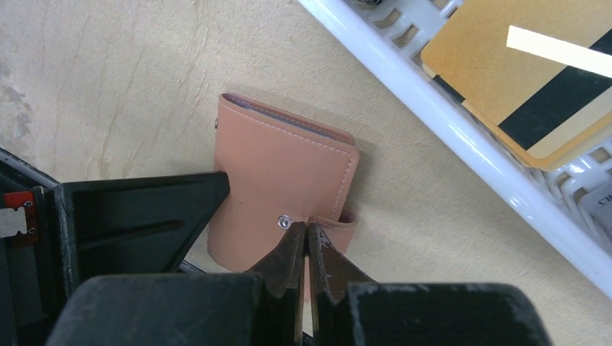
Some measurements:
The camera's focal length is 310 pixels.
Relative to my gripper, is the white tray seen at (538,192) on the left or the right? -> right
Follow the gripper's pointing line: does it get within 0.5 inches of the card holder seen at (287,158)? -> nope
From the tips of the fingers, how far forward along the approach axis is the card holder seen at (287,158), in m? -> ~0.028 metres
